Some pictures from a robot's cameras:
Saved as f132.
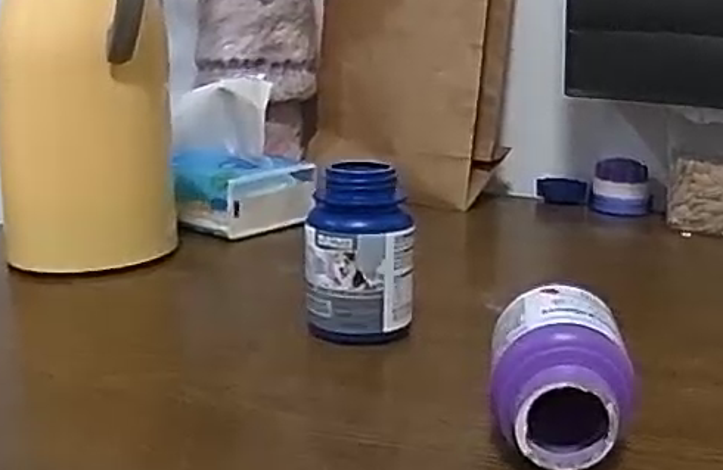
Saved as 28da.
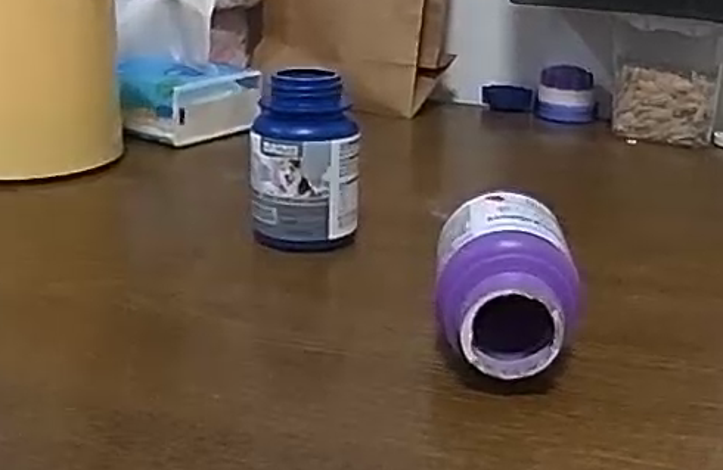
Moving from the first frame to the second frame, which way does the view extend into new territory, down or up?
down
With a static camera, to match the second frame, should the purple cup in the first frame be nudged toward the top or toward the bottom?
toward the top
